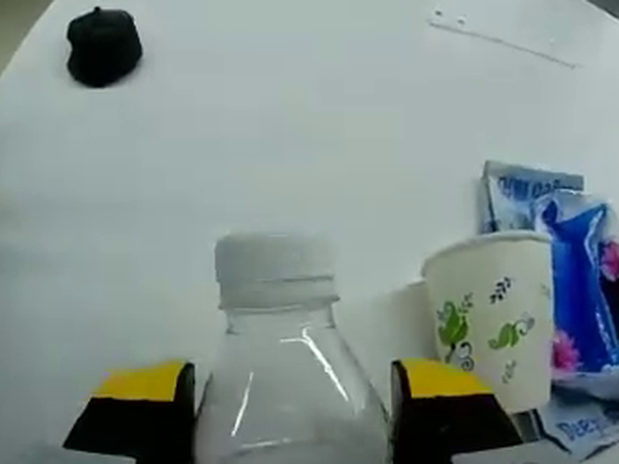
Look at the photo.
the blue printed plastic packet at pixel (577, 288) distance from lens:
0.208m
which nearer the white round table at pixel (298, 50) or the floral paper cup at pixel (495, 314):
The floral paper cup
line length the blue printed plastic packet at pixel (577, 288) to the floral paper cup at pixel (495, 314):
0.107m
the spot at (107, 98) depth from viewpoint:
0.247m
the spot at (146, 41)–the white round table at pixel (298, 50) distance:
0.138m
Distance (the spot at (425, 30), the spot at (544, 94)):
0.168m
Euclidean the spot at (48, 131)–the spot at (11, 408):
0.186m
